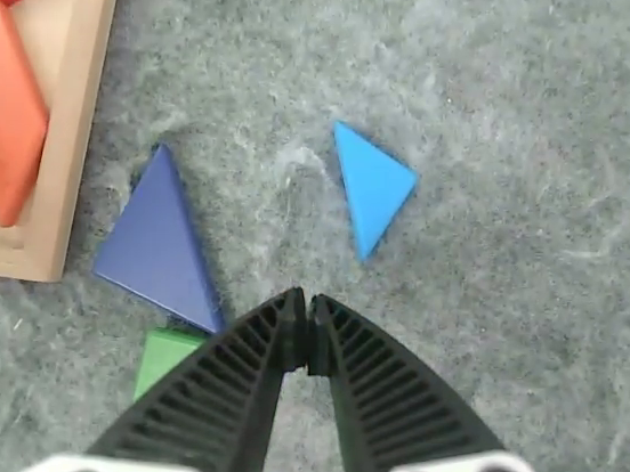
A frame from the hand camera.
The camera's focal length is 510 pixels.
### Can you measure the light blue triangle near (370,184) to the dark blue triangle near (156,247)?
74 millimeters

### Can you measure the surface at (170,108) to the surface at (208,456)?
134 millimeters

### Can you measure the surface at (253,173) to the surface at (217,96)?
30 millimeters

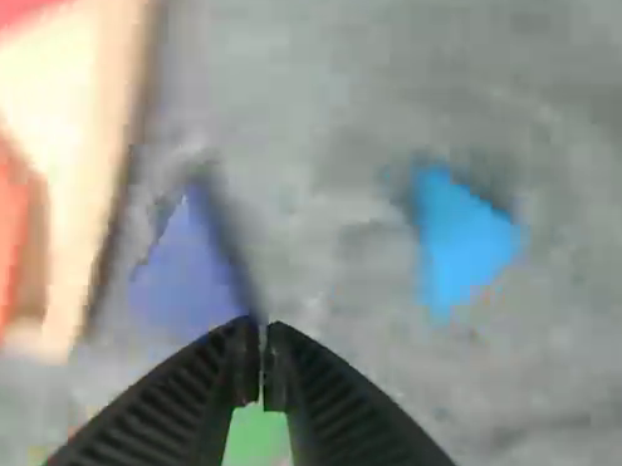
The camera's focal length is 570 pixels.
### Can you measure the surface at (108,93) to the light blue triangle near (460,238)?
95 millimeters

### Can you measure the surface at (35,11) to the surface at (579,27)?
122 millimeters

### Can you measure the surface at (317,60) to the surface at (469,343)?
96 millimeters

